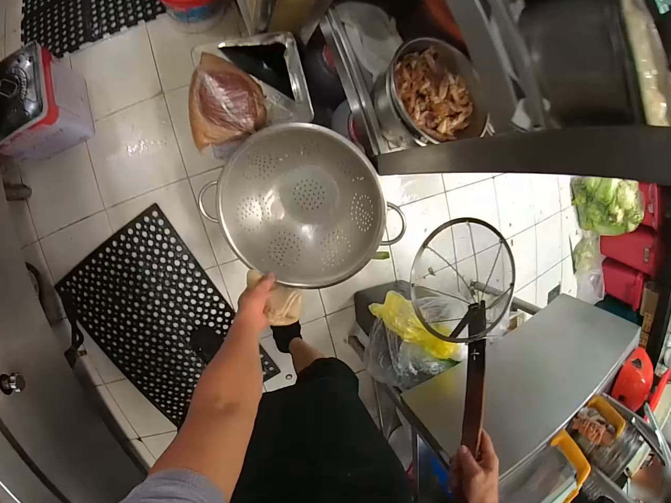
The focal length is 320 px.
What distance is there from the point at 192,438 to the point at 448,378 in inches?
27.92

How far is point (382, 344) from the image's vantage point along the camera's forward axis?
857 millimetres

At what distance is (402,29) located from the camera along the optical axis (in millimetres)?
484

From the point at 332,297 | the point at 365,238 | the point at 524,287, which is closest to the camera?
the point at 365,238

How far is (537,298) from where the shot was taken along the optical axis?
58.57 inches

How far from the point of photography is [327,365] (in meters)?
0.701

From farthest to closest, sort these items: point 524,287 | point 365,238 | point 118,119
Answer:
point 524,287 > point 118,119 > point 365,238

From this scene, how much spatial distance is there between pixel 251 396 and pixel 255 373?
5.8 cm

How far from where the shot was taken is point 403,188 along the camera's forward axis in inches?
47.22

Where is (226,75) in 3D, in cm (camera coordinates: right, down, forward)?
(-18.9, -33.2, 50.9)

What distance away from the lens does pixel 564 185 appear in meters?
1.390

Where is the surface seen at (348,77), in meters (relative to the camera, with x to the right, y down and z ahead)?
(0.034, -0.301, 0.504)

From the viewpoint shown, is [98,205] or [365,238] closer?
[365,238]

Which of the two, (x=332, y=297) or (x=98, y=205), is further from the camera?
(x=332, y=297)

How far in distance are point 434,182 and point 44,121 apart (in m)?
1.268

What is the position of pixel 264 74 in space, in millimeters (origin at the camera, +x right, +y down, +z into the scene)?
(-148, -409, 644)

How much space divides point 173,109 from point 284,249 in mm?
580

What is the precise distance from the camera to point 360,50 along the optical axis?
19.59 inches

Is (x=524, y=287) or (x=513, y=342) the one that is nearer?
(x=513, y=342)

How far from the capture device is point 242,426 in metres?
0.331

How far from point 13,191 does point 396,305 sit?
1233 millimetres

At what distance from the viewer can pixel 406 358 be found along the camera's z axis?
778mm

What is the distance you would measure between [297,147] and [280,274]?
0.885 ft
